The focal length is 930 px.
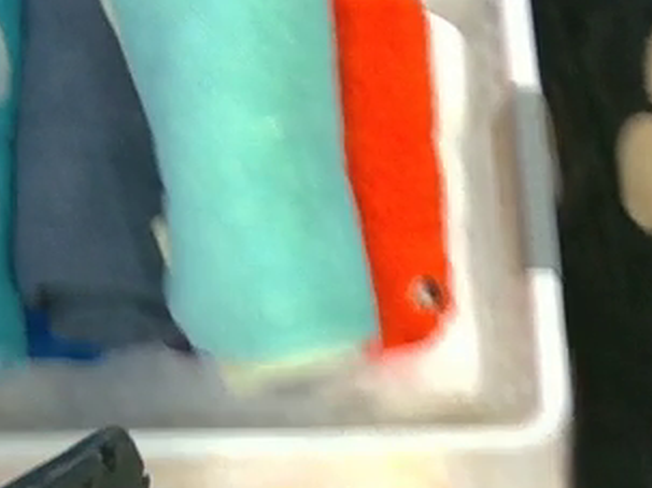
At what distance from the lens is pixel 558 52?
430mm

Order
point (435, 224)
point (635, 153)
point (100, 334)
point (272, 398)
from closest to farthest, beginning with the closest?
point (100, 334) → point (435, 224) → point (272, 398) → point (635, 153)

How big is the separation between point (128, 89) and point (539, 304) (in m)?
0.161

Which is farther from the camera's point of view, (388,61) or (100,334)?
(388,61)

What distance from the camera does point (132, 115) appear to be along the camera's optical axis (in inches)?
12.00

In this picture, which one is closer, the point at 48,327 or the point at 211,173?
the point at 211,173

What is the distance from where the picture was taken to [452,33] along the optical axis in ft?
1.315

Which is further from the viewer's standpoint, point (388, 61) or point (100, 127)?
point (388, 61)

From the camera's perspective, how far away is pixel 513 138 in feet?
1.204

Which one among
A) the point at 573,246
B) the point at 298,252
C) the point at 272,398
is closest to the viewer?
the point at 298,252

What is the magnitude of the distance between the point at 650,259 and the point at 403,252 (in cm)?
12.2

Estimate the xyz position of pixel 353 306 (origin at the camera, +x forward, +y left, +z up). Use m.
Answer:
(0.273, -0.009, -0.019)

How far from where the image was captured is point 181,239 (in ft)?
0.900

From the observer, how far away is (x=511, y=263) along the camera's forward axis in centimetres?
35.7

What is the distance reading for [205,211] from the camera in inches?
10.62

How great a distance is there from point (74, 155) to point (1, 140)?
0.079 feet

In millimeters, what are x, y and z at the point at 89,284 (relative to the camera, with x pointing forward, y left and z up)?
(288, 71, -13)

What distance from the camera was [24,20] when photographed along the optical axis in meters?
0.319

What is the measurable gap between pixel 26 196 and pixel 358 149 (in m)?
0.106

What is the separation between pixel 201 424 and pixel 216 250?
0.347 feet

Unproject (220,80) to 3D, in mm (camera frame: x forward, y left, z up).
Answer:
(268, 29, 45)

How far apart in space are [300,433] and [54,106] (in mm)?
132

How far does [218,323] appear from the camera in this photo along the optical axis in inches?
10.60
